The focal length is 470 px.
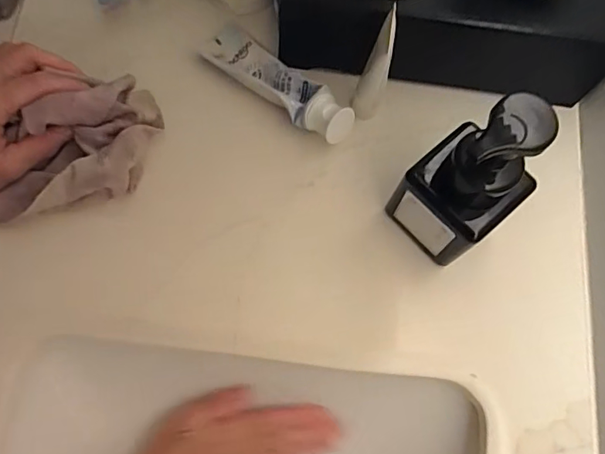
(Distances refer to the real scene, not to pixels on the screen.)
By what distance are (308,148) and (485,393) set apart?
9.11 inches

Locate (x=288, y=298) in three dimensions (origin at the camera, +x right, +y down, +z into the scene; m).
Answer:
(-0.011, 0.056, 0.355)

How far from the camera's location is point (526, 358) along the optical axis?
346 millimetres

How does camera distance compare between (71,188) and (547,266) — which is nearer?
(71,188)

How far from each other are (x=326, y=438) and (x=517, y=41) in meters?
0.36

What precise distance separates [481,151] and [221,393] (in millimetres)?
278

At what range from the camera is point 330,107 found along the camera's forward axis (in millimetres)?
374

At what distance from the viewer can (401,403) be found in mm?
381

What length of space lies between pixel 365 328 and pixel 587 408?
0.17 m

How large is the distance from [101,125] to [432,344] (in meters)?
0.30

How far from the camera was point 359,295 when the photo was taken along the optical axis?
35.8cm

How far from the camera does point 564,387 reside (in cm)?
34.0

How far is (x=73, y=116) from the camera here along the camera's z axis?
34.0 cm

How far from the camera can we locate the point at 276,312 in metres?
0.35

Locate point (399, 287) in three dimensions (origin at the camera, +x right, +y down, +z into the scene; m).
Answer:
(0.075, 0.048, 0.362)

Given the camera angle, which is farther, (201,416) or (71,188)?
(201,416)

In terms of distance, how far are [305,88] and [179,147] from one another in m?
0.11

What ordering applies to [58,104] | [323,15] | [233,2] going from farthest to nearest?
[233,2] > [323,15] > [58,104]

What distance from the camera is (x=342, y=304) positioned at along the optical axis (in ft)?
1.16

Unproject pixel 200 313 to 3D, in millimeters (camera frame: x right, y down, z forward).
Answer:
(-77, 65, 344)

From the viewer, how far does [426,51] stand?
0.39 metres

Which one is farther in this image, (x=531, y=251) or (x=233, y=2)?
(x=233, y=2)

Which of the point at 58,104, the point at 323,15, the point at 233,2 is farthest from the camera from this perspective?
the point at 233,2
